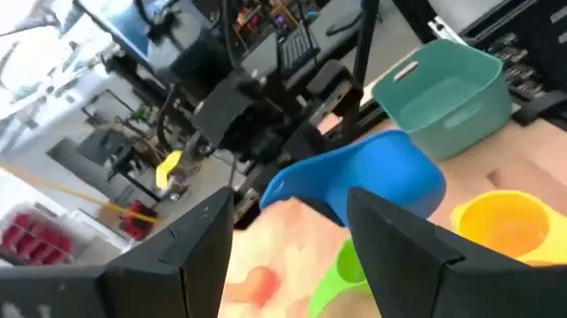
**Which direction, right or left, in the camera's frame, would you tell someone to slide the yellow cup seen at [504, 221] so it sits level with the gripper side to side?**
left

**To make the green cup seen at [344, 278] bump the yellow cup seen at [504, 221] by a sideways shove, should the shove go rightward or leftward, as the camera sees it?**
rightward

